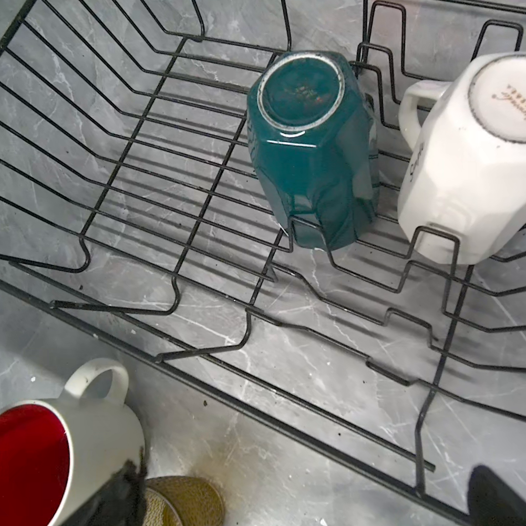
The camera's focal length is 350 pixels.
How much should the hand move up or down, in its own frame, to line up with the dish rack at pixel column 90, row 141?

Up: 0.04 m

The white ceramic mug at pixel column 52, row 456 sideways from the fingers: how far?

Left: 0.19 m

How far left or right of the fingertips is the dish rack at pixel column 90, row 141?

Left: 0.23 m

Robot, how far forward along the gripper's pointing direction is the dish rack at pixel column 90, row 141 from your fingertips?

0.36 m

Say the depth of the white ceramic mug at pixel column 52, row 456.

0.28 m

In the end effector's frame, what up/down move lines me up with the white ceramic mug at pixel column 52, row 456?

Down: 0.15 m

